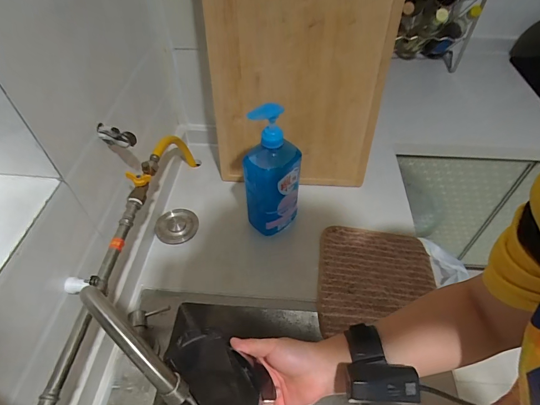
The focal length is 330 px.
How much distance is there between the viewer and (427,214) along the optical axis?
3.588 ft

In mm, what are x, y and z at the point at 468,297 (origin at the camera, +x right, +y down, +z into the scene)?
(225, 108, 376)

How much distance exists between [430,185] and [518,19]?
1.868ft

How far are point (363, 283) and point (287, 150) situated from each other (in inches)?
10.66

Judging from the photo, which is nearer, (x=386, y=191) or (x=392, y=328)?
(x=392, y=328)

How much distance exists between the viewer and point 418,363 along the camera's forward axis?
1.188ft

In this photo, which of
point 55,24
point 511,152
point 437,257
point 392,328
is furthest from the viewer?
point 437,257

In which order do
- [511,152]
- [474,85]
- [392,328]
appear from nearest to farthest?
[392,328] < [511,152] < [474,85]

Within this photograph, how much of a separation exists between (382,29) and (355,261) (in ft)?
1.295

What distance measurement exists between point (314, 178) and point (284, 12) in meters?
0.330

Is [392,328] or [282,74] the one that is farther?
[282,74]

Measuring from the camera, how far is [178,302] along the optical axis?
56.7 cm

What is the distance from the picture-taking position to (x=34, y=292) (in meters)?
0.384

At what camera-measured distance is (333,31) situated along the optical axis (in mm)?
546

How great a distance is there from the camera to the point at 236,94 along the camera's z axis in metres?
0.609

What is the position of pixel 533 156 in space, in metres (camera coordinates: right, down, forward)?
(0.685, -0.119, 0.865)

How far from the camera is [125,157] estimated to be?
1.831 feet

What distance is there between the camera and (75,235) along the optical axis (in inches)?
17.61

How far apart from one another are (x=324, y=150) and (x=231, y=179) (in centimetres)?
21.5

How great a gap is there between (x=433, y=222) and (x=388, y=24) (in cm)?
77.8

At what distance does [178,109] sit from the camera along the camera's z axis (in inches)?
29.85

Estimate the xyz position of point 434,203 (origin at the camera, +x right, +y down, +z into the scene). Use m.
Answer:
(0.523, 0.004, 1.057)
